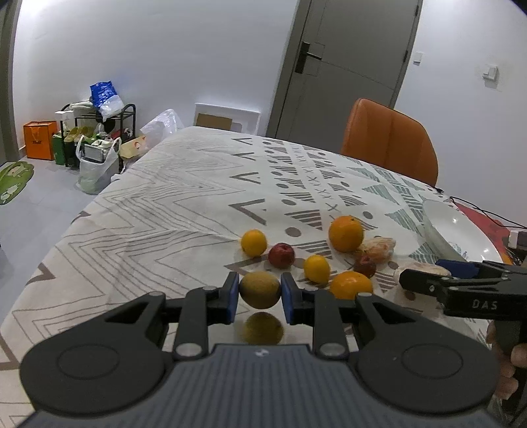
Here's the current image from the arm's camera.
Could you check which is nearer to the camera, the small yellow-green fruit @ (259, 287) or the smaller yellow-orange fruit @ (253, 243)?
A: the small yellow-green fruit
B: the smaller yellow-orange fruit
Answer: A: the small yellow-green fruit
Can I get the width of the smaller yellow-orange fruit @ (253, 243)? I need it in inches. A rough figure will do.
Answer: 1 inch
